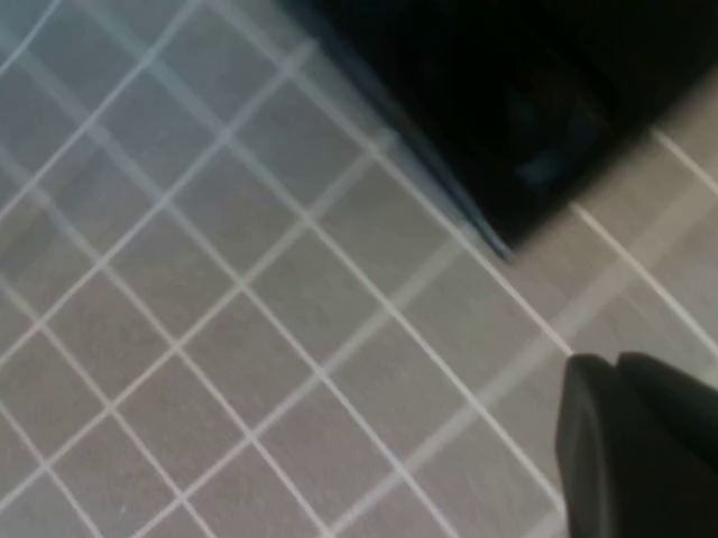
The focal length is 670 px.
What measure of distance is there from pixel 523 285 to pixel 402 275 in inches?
1.86

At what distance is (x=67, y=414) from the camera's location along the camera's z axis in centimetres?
29.1

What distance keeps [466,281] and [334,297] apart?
53 millimetres

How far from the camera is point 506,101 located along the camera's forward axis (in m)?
0.243

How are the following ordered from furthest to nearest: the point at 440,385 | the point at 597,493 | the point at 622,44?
the point at 440,385 > the point at 622,44 > the point at 597,493

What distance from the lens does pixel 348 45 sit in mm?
262

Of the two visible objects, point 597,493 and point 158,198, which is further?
point 158,198

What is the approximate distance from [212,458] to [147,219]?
105 millimetres

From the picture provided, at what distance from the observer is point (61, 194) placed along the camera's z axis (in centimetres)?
29.5

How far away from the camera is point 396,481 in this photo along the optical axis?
267 millimetres

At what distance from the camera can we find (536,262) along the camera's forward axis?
0.263 m

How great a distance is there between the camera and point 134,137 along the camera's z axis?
29.2 cm

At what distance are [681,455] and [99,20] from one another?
298 mm

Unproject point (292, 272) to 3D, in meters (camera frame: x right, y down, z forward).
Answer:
(-0.024, -0.002, 0.278)

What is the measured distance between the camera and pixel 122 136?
0.292 metres

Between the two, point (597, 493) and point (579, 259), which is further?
point (579, 259)

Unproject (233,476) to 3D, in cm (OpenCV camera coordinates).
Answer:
(-4.7, 8.2, 27.8)

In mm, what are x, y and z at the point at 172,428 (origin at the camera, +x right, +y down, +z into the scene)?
(-74, 64, 283)

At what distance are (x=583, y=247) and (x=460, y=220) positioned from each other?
4.8cm

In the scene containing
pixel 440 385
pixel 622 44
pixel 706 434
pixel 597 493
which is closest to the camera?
pixel 706 434

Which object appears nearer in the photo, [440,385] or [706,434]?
[706,434]

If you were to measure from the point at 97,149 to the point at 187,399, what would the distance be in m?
0.115

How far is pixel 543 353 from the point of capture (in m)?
0.261
